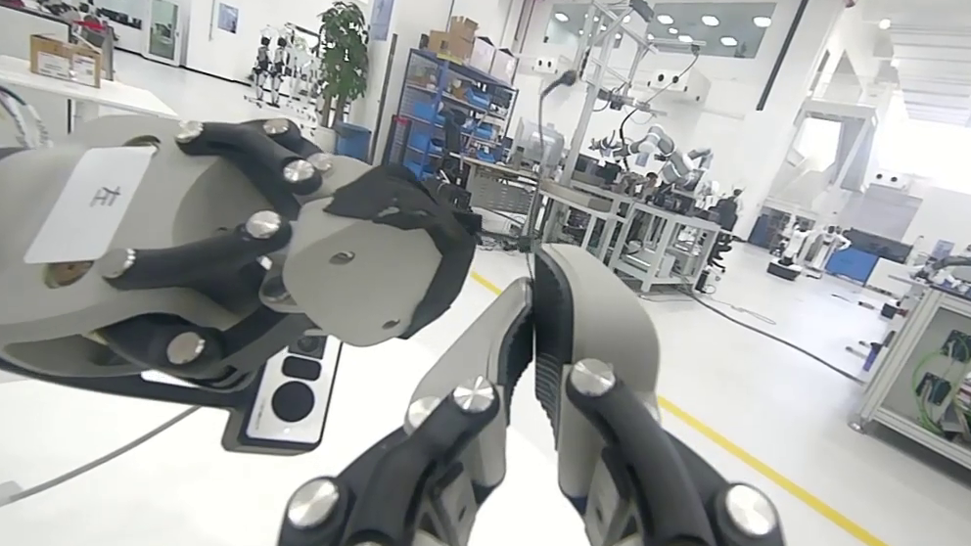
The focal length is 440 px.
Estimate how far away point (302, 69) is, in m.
5.491
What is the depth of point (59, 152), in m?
0.122
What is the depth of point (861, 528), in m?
1.730
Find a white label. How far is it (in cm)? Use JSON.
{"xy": [86, 214], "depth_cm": 11.2}
